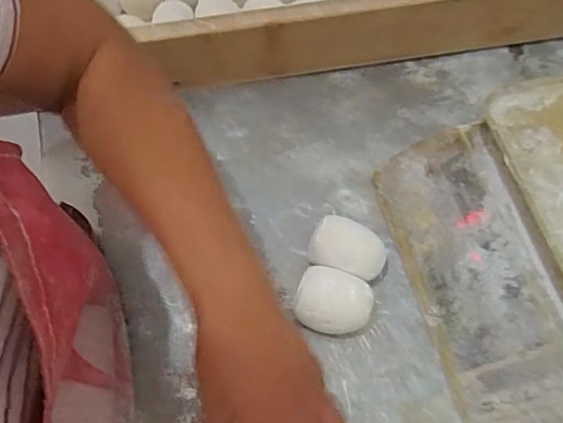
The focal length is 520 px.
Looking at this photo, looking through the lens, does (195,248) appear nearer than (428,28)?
Yes

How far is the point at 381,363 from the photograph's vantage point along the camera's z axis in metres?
0.42

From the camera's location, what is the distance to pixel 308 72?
54.9 cm

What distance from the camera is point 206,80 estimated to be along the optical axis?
0.53 meters

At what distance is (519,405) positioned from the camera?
0.37m

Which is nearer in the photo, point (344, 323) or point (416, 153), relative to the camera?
point (344, 323)

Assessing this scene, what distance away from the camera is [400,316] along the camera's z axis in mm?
442

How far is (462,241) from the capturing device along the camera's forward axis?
0.42 m

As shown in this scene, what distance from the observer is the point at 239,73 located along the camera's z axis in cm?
52.9

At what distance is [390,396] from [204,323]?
0.590 feet

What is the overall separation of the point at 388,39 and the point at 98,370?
16.22 inches

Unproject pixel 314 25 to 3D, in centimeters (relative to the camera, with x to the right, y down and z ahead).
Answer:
(3.1, -17.6, 49.8)

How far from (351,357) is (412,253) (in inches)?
4.11

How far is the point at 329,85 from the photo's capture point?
56.1 cm

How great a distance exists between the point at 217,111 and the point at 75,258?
0.852ft

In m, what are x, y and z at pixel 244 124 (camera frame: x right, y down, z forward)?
(-0.037, -0.088, 0.527)

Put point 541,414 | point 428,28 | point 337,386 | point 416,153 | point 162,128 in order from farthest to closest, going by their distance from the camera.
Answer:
point 428,28, point 416,153, point 337,386, point 541,414, point 162,128

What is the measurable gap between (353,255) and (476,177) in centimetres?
11.9

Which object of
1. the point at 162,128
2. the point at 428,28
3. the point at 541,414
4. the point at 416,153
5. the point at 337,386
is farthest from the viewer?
the point at 428,28

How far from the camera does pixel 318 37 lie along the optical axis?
1.671 feet

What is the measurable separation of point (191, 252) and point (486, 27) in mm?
409

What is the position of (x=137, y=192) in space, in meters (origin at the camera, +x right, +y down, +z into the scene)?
(-0.095, -0.013, 0.340)

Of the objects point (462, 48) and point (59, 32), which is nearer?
point (59, 32)
